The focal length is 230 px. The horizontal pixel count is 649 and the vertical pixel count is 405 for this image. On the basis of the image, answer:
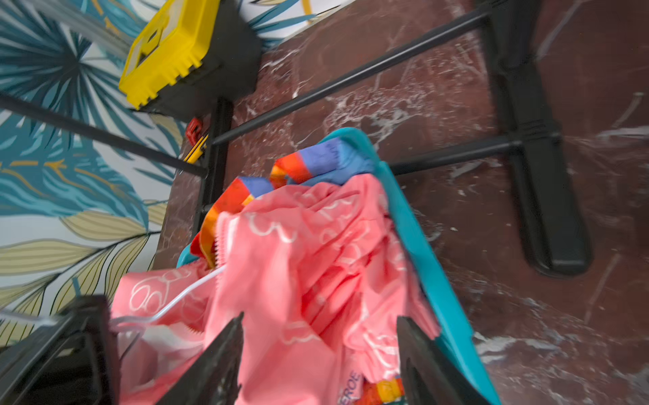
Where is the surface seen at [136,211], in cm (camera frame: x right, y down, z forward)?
(-53.7, 3.5, 67.1)

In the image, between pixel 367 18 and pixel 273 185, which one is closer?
pixel 273 185

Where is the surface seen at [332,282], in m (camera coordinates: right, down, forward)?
(0.010, 0.060, 0.175)

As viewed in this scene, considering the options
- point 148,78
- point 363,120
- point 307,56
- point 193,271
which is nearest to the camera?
point 193,271

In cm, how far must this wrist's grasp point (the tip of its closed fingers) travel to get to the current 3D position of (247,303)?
6.8

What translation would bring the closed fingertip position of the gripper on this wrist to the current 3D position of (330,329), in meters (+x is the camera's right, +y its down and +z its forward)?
(0.008, 0.042, 0.078)

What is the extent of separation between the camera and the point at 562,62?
9.39 inches

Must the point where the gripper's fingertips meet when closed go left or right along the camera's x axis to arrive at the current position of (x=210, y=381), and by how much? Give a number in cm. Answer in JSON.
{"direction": "left", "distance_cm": 3.3}

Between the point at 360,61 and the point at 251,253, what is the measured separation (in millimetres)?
373

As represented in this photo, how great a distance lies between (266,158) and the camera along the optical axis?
1.551 ft

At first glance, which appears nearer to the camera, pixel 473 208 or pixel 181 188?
pixel 473 208

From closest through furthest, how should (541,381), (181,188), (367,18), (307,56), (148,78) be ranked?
(541,381) < (367,18) < (307,56) < (148,78) < (181,188)

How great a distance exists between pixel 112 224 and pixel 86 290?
0.16 metres

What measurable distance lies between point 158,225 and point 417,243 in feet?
2.60

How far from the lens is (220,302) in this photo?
14.0 cm

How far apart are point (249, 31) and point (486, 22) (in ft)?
1.60

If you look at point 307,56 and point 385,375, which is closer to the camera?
point 385,375

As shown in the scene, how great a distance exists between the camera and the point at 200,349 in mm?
215

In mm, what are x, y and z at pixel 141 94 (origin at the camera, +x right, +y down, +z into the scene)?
(-446, -246, 572)

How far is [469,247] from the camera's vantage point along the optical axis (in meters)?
0.25

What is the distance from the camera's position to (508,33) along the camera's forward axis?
20.8 centimetres

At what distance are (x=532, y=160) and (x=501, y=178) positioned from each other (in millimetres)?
43

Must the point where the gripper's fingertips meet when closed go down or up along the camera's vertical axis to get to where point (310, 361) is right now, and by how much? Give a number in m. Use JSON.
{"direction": "down", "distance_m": 0.048}

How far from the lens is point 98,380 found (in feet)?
0.47

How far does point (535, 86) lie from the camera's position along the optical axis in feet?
0.71

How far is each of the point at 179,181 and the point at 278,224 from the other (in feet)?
2.12

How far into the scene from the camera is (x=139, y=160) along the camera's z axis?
2.233 ft
